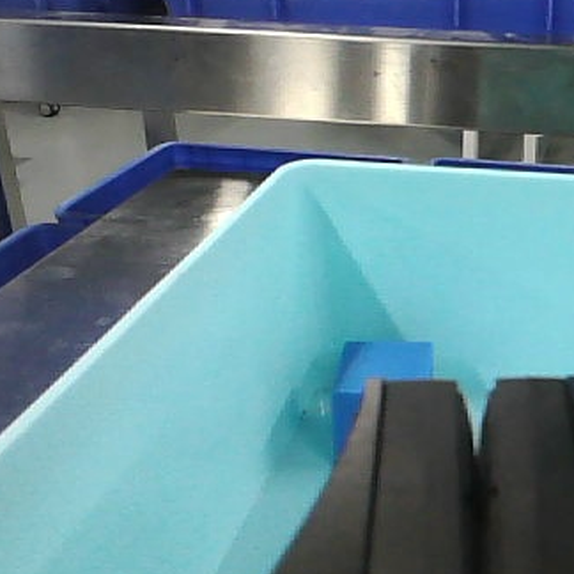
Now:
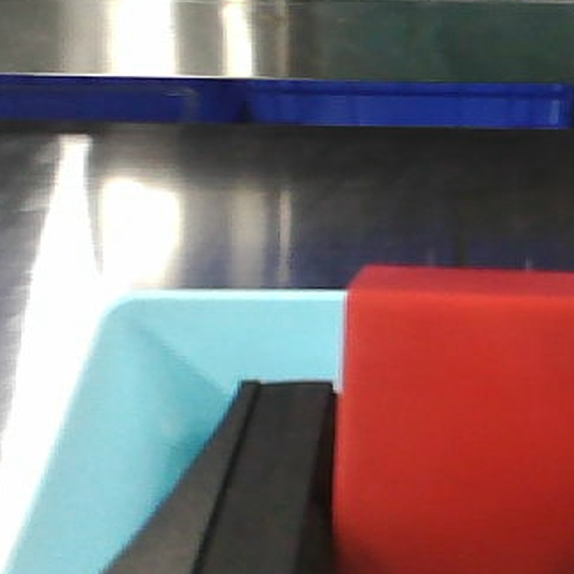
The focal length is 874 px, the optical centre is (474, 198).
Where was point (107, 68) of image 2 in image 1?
[293, 114]
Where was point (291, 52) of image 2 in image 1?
[457, 99]
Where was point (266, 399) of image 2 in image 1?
on the gripper
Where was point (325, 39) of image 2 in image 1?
[491, 89]
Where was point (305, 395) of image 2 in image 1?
on the gripper
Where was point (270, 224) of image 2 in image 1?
hidden
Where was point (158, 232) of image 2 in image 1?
hidden
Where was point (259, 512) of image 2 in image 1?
on the gripper
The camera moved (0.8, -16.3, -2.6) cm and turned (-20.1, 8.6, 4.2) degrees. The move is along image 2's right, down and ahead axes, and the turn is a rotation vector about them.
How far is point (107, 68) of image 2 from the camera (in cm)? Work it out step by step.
In image 1: (293, 114)
Lens distortion: small
Without the rotation = (293, 114) rotated by (20.1, -8.6, -4.2) degrees = (103, -212)
Parallax in y = -212 - 68 = -280 px
Pixels from centre = -212 - 198 = -410 px
Depth = (focal length * move down - pixels from centre * move ahead) / parallax = (874 * (-16.3) - (-410) * (-2.6)) / (-280) = (-14246.2 - 1066) / (-280) = -15312.2 / (-280) = 54.7 cm
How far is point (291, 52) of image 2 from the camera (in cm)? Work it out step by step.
In image 1: (457, 99)
Lens distortion: small
Without the rotation = (457, 99) rotated by (20.1, -8.6, -4.2) degrees = (293, -237)
Parallax in y = -237 - 52 = -289 px
Pixels from centre = -237 - 198 = -435 px
Depth = (focal length * move down - pixels from centre * move ahead) / parallax = (874 * (-16.3) - (-435) * (-2.6)) / (-289) = (-14246.2 - 1131) / (-289) = -15377.2 / (-289) = 53.2 cm
